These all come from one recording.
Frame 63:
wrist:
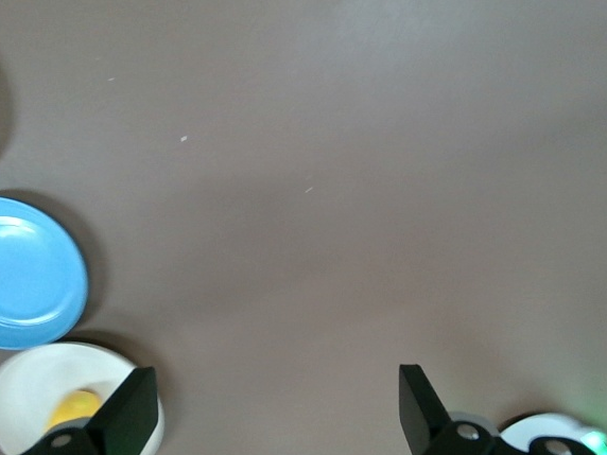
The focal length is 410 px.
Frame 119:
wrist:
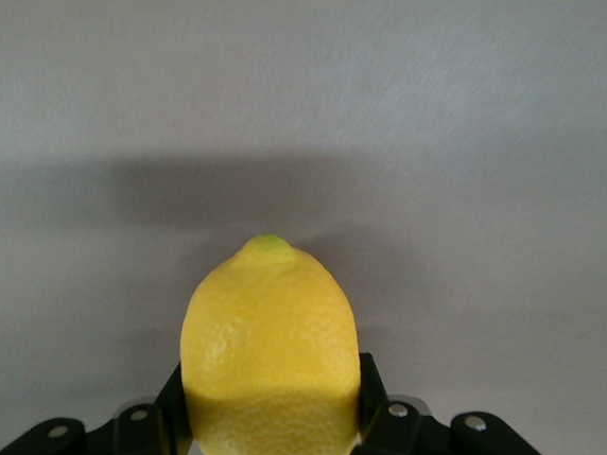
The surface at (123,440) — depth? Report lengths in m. 0.102 m.
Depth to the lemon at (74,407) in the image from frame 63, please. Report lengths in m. 0.524 m.
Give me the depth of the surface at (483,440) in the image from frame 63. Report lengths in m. 0.101 m.
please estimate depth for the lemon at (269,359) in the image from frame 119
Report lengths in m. 0.125 m.
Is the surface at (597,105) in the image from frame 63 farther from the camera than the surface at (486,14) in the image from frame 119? Yes.
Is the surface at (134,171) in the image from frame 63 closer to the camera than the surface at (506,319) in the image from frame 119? No.
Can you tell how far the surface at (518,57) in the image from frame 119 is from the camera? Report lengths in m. 0.150 m.
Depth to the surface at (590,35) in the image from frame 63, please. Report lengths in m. 0.456 m.
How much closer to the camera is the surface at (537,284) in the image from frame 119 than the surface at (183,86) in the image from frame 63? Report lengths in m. 0.293 m.
